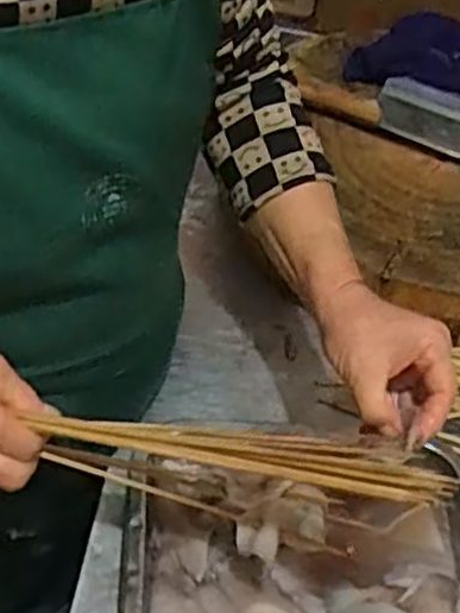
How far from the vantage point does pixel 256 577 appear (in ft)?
1.89

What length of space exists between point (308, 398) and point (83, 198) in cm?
31.8

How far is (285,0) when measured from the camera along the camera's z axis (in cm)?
140.4

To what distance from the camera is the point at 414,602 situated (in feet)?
1.88

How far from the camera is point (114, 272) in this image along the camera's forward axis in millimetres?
535

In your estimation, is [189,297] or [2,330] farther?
[189,297]

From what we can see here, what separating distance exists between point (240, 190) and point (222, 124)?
5.3 centimetres

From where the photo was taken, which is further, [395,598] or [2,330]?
[395,598]

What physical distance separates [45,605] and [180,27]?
1.688 feet

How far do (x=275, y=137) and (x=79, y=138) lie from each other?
0.18 metres

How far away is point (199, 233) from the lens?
0.84 metres

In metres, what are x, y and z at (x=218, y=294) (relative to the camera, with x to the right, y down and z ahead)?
(-0.011, -0.012, 0.773)

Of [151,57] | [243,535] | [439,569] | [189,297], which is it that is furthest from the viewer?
[189,297]

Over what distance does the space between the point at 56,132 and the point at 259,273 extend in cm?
35.4

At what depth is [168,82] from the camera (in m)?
0.49

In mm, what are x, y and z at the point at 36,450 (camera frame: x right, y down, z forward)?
(-120, 89, 511)

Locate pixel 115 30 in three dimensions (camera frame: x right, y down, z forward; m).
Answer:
(-0.066, -0.159, 0.465)

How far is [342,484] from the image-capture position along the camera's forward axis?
0.46m

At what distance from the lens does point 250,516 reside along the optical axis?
0.55 meters

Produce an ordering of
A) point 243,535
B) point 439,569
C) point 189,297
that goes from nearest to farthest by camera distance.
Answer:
1. point 243,535
2. point 439,569
3. point 189,297

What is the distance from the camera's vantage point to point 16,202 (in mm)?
456

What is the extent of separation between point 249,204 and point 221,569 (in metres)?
0.26
